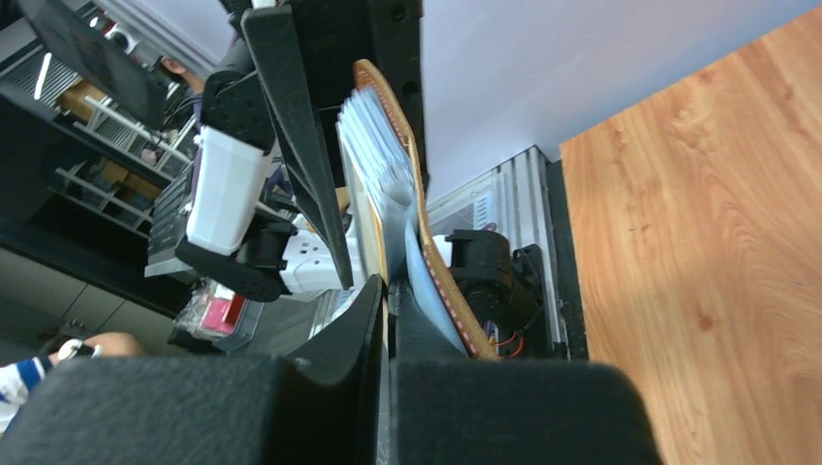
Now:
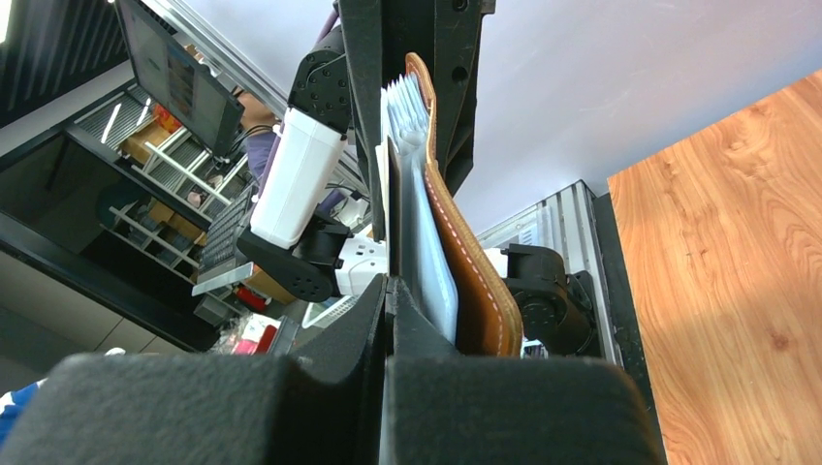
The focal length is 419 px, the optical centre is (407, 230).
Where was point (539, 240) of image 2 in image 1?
[493, 210]
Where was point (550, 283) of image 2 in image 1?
[493, 270]
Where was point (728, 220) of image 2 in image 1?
[669, 195]
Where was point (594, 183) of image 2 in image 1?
[548, 147]
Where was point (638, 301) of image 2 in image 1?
[582, 277]
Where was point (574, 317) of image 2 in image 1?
[520, 296]
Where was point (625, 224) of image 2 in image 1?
[575, 196]
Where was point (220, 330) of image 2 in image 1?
[192, 290]
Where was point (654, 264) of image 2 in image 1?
[599, 239]
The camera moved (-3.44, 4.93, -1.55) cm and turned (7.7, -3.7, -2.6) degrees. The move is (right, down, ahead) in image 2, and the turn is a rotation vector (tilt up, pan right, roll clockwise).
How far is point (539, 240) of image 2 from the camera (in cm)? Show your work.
In image 1: (493, 210)
Lens distortion: small
Corrected for the turn = (493, 210) rotated by (-7.7, 3.7, 2.6) degrees = (522, 271)
Parallax in y = 271 - 240 = 31 px
Pixels from centre = 271 - 230 = 41 px
Depth = (focal length * move down - pixels from centre * move ahead) / parallax = (419 * 4.93 - 41 * (-1.55)) / 31 = (2065.67 - (-63.55)) / 31 = 2129.22 / 31 = 68.7 cm
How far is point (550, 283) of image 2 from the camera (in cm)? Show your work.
In image 1: (493, 270)
Lens distortion: small
Corrected for the turn = (493, 270) rotated by (-7.7, 3.7, 2.6) degrees = (521, 334)
Parallax in y = 334 - 283 = 51 px
Pixels from centre = 334 - 230 = 104 px
Depth = (focal length * move down - pixels from centre * move ahead) / parallax = (419 * 4.93 - 104 * (-1.55)) / 51 = (2065.67 - (-161.2)) / 51 = 2226.87 / 51 = 43.7 cm
